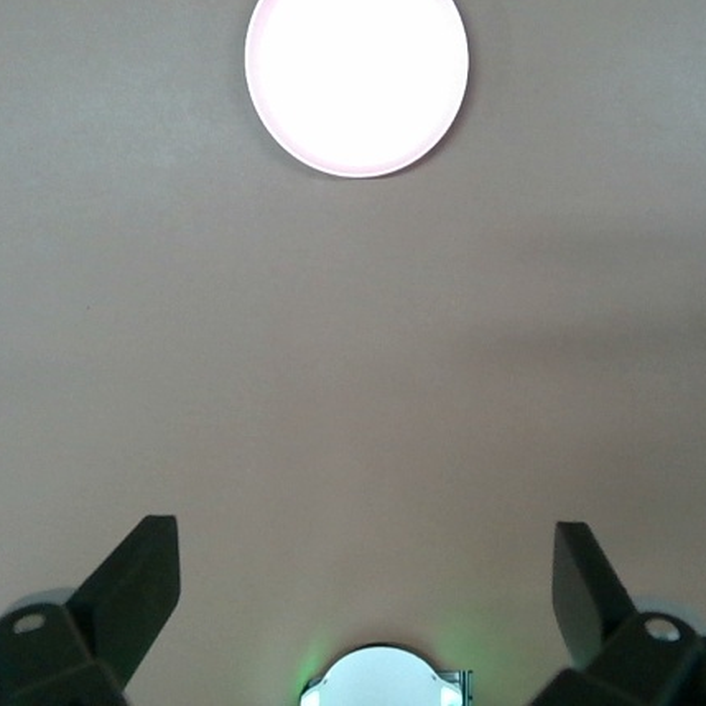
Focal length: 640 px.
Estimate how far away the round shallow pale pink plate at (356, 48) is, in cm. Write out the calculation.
Actual size ≈ 19.8 cm
Edges: (246, 59), (468, 59)
Size in the image = 468 − 246 = 222 px
Distance = focal length × actual size ÷ size in the image = 640 × 19.8 ÷ 222 = 57.1 cm
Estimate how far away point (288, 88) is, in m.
0.584
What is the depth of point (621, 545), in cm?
70.6
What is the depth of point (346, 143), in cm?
59.7
